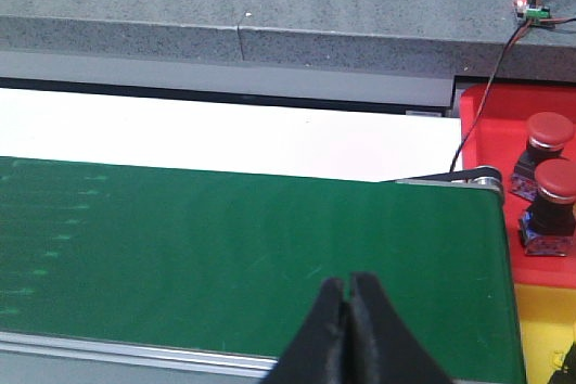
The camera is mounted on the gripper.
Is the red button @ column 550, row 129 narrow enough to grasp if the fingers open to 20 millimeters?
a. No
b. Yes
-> a. No
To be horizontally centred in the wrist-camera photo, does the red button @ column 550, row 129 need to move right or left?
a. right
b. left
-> b. left
